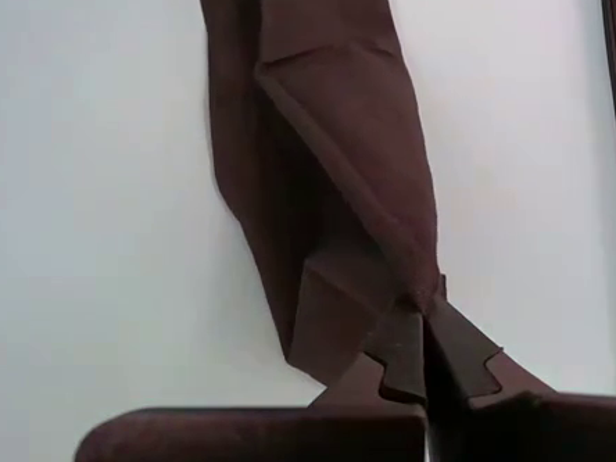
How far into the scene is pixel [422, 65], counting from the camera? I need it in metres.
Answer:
Pixel [422, 65] sits about 0.324 metres away.
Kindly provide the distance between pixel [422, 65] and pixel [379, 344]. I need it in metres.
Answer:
Looks like 0.295 metres.
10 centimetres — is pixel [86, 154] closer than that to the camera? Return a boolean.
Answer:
False
